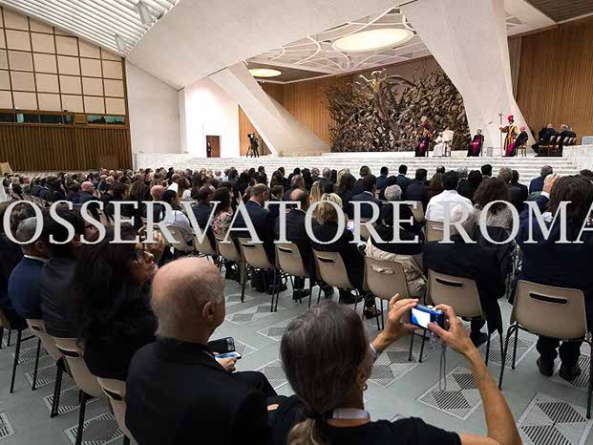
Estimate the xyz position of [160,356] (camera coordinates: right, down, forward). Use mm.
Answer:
(-418, 414, 1174)

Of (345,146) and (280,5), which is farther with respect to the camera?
(345,146)

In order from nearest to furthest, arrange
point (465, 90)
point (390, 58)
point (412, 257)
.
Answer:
1. point (412, 257)
2. point (465, 90)
3. point (390, 58)

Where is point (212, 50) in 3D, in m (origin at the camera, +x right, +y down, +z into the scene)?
(-3.60, -7.38, 16.31)

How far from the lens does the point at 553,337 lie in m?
2.40

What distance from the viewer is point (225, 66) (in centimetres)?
1739

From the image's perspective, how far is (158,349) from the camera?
1202mm

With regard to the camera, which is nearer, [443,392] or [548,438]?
[548,438]

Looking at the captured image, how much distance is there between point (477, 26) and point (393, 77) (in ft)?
35.8

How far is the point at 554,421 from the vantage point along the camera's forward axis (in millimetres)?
2279

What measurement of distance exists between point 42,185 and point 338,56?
631 inches

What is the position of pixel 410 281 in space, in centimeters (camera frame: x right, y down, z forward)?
(96, 49, 321)

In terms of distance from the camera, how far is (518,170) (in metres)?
9.97

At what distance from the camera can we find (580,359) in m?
2.96

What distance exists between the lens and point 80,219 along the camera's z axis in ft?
8.27

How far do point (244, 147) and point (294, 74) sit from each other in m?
6.08

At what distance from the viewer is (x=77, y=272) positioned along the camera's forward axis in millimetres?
1636

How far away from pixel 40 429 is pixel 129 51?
69.8ft

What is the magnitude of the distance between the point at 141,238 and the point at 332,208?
1669 millimetres

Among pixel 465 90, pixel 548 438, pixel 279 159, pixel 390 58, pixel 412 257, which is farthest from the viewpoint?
pixel 390 58

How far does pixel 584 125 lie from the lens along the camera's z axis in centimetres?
1467

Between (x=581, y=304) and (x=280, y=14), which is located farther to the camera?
(x=280, y=14)

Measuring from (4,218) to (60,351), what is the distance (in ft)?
4.42
